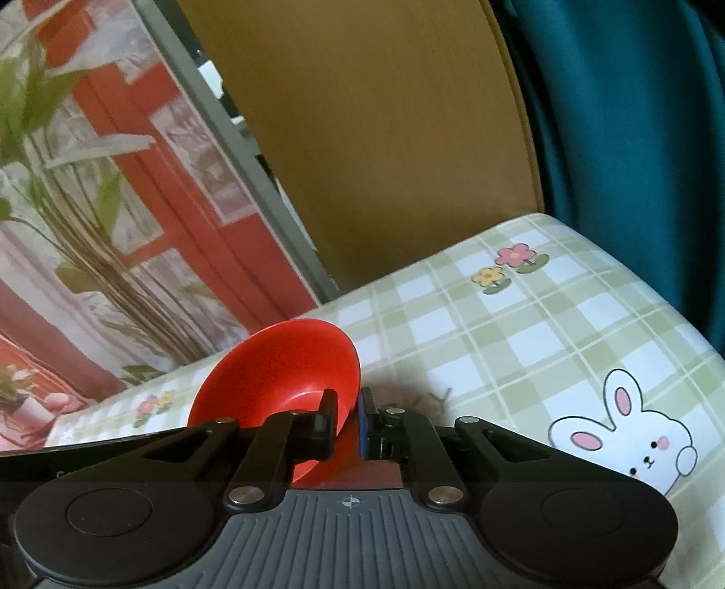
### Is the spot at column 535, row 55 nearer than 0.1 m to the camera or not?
no

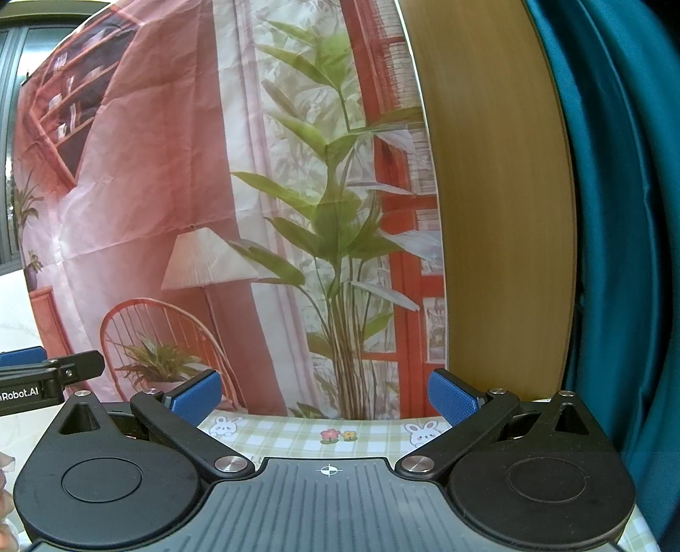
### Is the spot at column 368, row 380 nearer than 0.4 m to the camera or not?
no

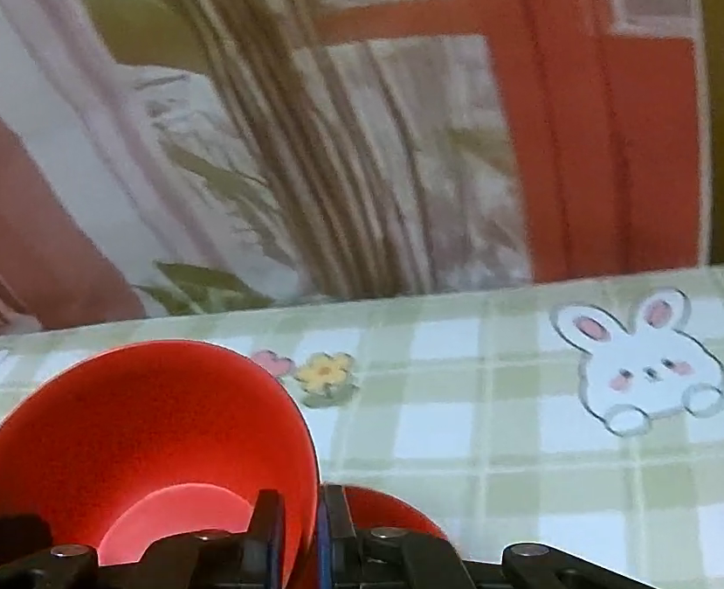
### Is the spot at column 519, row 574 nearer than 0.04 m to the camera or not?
no

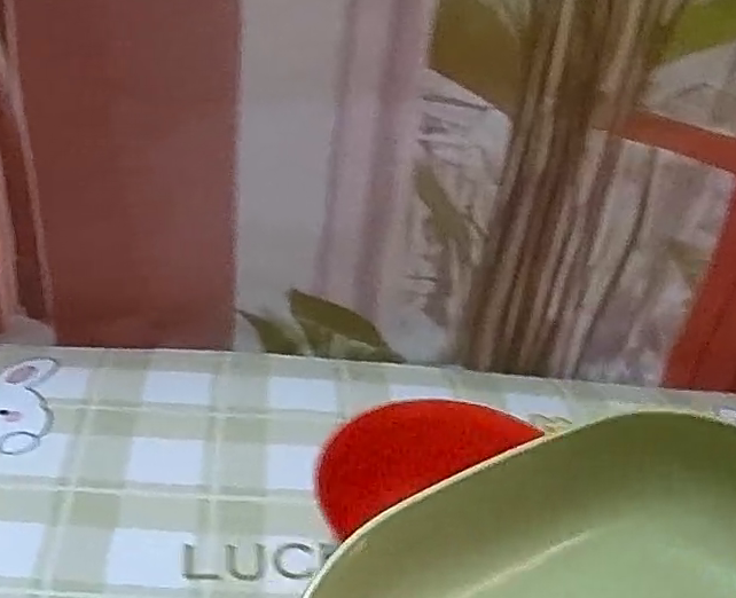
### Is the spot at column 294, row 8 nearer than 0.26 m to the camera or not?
no

